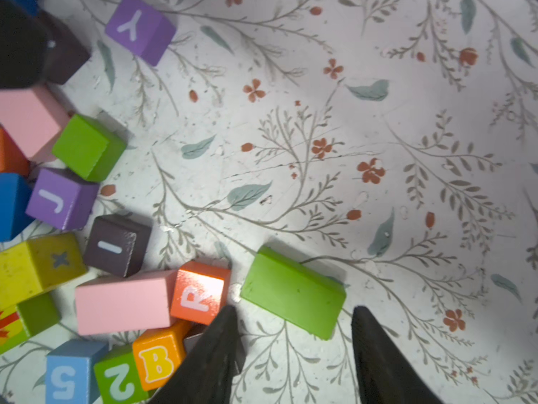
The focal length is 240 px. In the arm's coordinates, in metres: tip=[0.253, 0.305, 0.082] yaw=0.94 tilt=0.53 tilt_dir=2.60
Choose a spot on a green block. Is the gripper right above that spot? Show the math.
Green block: pixel (300, 295)
Where the gripper would land: (299, 280)
Offset right in the picture ≈ 0.001 m
Offset up in the picture ≈ -0.008 m
Picture right, in the arm's axes = (cos(yaw), sin(yaw)) = (cos(0.94), sin(0.94)) = (0.590, 0.808)
Picture up, in the arm's axes = (-sin(yaw), cos(yaw)) = (-0.808, 0.590)
Move = offset right · picture right + offset up · picture up = 0.001 · (0.590, 0.808) + (-0.008) · (-0.808, 0.590) = (0.007, -0.004) m
Target = tip + move = (0.253, 0.305) + (0.007, -0.004) = (0.260, 0.301) m
Distance to move = √(0.007² + (-0.004)²) = 0.008 m
Lined up (within 0.02 m)? 0.008 < 0.02, so yes
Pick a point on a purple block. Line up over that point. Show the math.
Purple block: pixel (140, 28)
Where the gripper would land: (299, 280)
Offset right in the picture ≈ -0.101 m
Offset up in the picture ≈ 0.145 m
Picture right, in the arm's axes = (cos(yaw), sin(yaw)) = (cos(0.94), sin(0.94)) = (0.590, 0.808)
Picture up, in the arm's axes = (-sin(yaw), cos(yaw)) = (-0.808, 0.590)
Move = offset right · picture right + offset up · picture up = -0.101 · (0.590, 0.808) + 0.145 · (-0.808, 0.590) = (-0.177, 0.004) m
Target = tip + move = (0.253, 0.305) + (-0.177, 0.004) = (0.076, 0.309) m
Distance to move = √((-0.177)² + 0.004²) = 0.177 m
Lined up already (within 0.02 m)? 0.177 ≥ 0.02, so no
